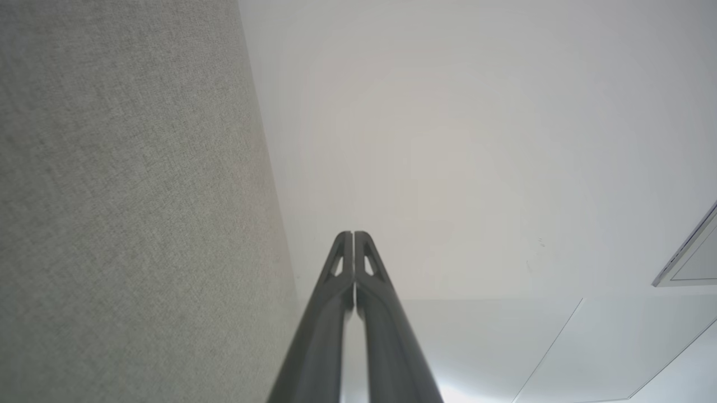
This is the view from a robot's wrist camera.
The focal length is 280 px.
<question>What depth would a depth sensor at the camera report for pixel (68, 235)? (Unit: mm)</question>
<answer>126 millimeters</answer>
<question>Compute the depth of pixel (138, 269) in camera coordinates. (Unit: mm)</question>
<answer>165 millimeters</answer>
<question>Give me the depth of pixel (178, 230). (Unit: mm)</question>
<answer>200 millimeters</answer>
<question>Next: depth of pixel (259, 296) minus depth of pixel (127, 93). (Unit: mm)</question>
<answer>183 millimeters</answer>
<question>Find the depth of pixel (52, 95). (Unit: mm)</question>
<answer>117 millimeters</answer>
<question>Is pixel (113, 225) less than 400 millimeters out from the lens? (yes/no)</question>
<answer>yes</answer>
